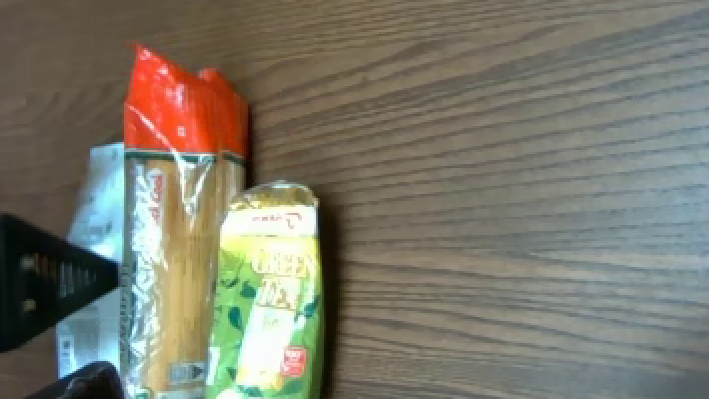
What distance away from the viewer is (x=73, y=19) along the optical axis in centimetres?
54.6

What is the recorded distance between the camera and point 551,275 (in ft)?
1.048

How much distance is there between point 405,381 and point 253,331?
86mm

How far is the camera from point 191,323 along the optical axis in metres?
0.387

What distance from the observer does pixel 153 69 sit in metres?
0.390

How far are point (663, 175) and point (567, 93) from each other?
0.211ft

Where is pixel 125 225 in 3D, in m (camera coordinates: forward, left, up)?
(0.397, 0.131, -0.014)

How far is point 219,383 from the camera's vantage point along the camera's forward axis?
36.1cm

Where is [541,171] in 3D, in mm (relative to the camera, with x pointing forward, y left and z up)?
(327, -97, 14)

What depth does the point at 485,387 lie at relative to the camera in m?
0.333

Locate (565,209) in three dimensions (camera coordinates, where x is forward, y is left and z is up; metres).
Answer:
(0.319, -0.107, -0.005)

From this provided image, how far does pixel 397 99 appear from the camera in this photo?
1.237 ft

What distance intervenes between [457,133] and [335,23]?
0.372 feet

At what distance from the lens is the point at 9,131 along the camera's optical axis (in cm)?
57.3

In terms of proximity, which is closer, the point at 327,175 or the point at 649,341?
the point at 649,341

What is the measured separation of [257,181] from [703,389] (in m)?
0.281

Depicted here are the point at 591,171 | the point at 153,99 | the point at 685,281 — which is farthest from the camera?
the point at 153,99

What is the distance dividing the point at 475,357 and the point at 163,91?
0.232 metres

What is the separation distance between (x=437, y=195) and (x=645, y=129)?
116 mm

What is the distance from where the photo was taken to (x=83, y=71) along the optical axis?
0.531 metres

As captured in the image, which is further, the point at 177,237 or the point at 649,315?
the point at 177,237

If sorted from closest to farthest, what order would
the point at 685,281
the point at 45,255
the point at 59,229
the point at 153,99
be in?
the point at 685,281, the point at 45,255, the point at 153,99, the point at 59,229

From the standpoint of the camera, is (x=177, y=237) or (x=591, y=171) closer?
(x=591, y=171)
